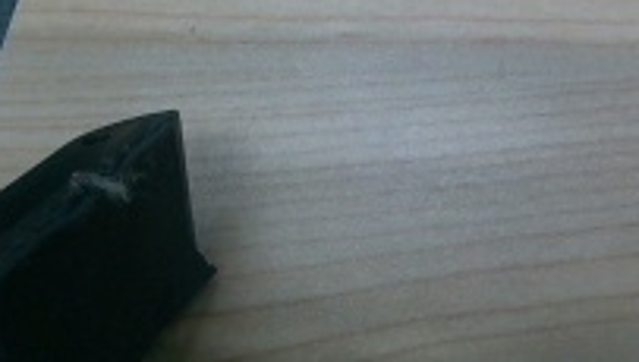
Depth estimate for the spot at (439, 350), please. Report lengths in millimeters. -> about 96 millimeters
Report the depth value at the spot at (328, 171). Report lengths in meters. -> about 0.108 meters
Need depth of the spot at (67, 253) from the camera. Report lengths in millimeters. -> about 71 millimeters
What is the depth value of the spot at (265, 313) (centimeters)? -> about 10.3 centimeters
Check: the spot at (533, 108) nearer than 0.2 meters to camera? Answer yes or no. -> yes
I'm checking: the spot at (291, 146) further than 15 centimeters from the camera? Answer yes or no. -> no
